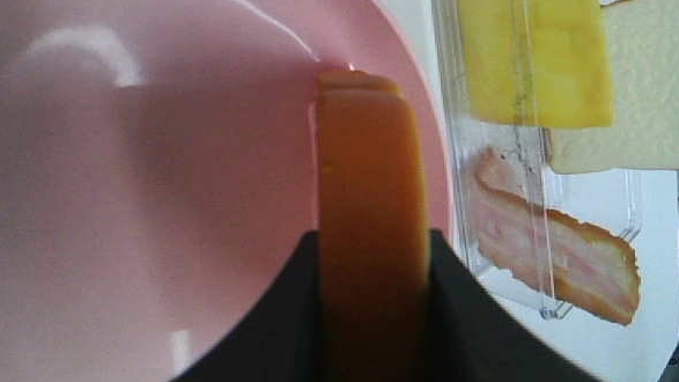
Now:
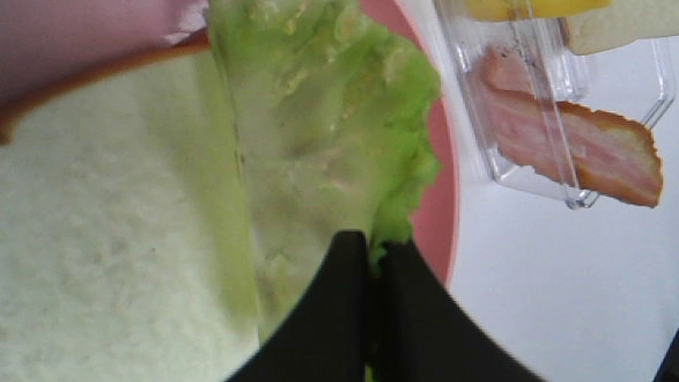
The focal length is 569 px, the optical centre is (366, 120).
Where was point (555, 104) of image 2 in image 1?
[545, 211]
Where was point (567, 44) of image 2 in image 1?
[549, 161]
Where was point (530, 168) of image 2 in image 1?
[508, 271]
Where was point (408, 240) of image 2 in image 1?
on the gripper
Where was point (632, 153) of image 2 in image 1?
[613, 268]
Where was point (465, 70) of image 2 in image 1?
[460, 165]
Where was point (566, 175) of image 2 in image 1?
[545, 283]
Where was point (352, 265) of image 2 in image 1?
on the gripper
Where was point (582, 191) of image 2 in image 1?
[557, 302]
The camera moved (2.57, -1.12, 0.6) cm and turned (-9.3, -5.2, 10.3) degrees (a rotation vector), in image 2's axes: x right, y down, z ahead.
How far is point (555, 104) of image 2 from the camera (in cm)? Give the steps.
Same point in image 1: (545, 211)
Lens distortion: small
With the camera's turn undone = (545, 211) rotated by (9.3, 5.2, -10.3) degrees = (607, 81)
Parallax in x = 607 - 555 = 52 px
Pixels from centre = 607 - 366 = 241 px
Depth = (focal length × move right - pixels from centre × move ahead) / parallax = (569 × 2.57 - 241 × 0.6) / 52 = (1462.33 - 144.6) / 52 = 1317.73 / 52 = 25.3 cm
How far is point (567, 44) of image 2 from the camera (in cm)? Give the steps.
Same point in image 1: (549, 161)
Lens distortion: small
With the camera's turn undone = (549, 161) rotated by (9.3, 5.2, -10.3) degrees = (605, 29)
Parallax in x = 605 - 567 = 38 px
Pixels from centre = 605 - 366 = 239 px
Depth = (focal length × move right - pixels from centre × move ahead) / parallax = (569 × 2.57 - 239 × 0.6) / 38 = (1462.33 - 143.4) / 38 = 1318.93 / 38 = 34.7 cm
